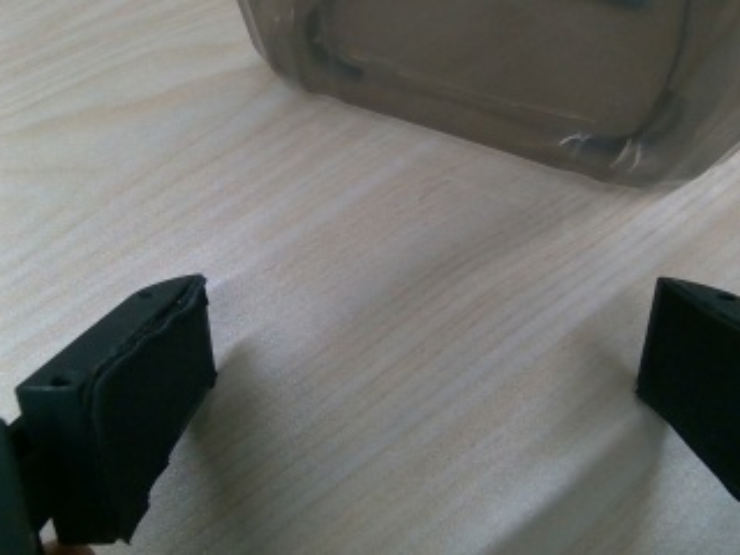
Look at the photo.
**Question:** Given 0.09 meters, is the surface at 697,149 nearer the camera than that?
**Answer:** No

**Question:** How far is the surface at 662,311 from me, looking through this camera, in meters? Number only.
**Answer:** 0.082

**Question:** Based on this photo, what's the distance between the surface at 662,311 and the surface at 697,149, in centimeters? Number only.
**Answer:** 6.0

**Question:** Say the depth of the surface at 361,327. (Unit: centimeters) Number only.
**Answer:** 10.8

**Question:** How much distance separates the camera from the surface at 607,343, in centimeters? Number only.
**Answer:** 10.6

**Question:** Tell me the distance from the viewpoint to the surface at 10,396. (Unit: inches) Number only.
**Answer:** 4.0

